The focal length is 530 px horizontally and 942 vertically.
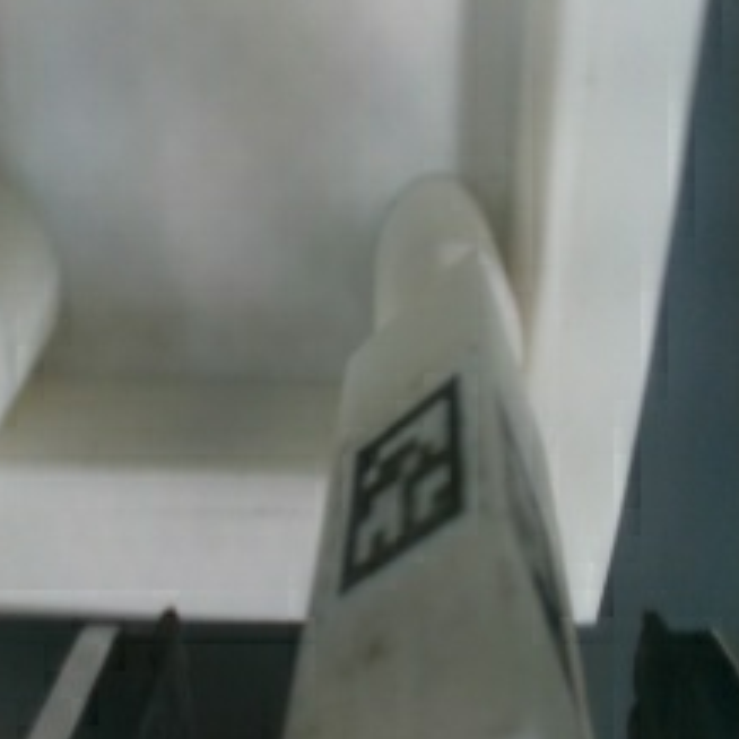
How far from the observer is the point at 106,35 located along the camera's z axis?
12.6 cm

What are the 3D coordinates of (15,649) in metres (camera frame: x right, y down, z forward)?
(-0.119, 0.053, 0.181)

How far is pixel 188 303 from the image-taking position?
14.5 cm

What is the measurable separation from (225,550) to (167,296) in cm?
4.2

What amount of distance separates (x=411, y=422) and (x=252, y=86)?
0.07 meters

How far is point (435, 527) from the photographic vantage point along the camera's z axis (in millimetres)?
75

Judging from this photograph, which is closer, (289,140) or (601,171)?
(601,171)

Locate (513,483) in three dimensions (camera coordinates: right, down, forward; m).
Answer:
(0.022, 0.010, 0.080)

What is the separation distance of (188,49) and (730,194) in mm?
143

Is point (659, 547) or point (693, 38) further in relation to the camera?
point (659, 547)

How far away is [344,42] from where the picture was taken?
128 millimetres

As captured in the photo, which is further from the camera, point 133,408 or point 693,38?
point 133,408

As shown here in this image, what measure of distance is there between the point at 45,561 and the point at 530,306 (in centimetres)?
12.4

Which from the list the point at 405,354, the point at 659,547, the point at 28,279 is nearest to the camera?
the point at 405,354

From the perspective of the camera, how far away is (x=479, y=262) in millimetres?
108

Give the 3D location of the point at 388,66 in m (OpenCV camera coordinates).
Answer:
(0.005, -0.042, 0.130)

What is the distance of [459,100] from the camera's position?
133mm

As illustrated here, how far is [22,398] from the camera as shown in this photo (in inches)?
5.54

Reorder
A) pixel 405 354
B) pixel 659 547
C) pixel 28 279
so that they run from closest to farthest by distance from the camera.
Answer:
1. pixel 405 354
2. pixel 28 279
3. pixel 659 547

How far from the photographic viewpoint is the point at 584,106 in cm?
10.8

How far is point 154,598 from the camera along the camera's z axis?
13.9 centimetres

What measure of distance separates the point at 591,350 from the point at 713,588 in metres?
0.10

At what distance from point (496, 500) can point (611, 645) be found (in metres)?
0.14
